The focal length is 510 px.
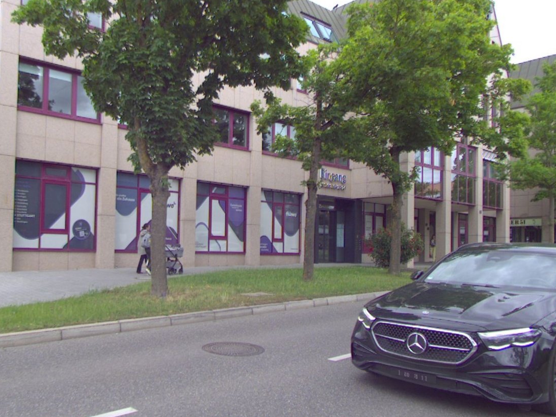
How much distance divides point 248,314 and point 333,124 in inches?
326

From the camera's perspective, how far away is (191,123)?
10.4 meters

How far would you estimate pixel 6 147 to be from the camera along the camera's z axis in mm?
15179

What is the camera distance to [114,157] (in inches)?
709

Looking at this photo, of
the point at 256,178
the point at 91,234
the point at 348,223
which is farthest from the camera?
the point at 348,223

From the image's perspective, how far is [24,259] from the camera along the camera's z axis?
15.8 meters

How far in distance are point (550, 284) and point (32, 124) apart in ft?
50.0

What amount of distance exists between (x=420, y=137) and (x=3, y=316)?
16.1 meters

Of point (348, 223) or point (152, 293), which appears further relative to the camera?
point (348, 223)

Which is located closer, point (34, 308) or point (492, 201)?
point (34, 308)

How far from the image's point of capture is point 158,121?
1033 centimetres

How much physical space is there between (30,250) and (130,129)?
692cm

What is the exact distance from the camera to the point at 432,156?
2852cm

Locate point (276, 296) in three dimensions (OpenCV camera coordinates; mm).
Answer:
(-38, 1814, 10960)

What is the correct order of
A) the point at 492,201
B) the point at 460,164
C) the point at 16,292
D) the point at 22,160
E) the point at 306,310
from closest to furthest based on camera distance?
1. the point at 306,310
2. the point at 16,292
3. the point at 22,160
4. the point at 460,164
5. the point at 492,201

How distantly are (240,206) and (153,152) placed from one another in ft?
40.6

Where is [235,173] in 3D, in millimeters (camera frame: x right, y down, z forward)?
(-1903, -1504, 22527)

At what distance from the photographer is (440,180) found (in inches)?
1131

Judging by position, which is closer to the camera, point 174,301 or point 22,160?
point 174,301

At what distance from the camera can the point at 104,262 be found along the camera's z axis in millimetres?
17498

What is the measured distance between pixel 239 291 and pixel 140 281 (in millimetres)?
3221

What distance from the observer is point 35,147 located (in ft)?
52.5

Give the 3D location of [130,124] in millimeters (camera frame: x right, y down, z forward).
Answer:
(-3633, -2009, 12180)
